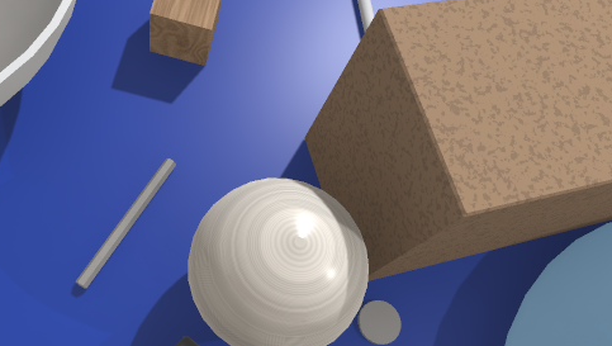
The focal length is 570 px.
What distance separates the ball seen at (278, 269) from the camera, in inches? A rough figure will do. Maybe 7 inches.
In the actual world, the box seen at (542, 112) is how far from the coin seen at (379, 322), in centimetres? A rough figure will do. The distance is about 11 centimetres.
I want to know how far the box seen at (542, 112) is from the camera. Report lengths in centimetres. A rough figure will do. Estimated at 19 centimetres.
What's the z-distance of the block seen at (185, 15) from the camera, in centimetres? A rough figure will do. The camera is 25 centimetres from the block seen at (185, 15).
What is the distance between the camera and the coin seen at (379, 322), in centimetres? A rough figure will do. Maybe 25 centimetres.
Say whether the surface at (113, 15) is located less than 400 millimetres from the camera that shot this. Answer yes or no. yes
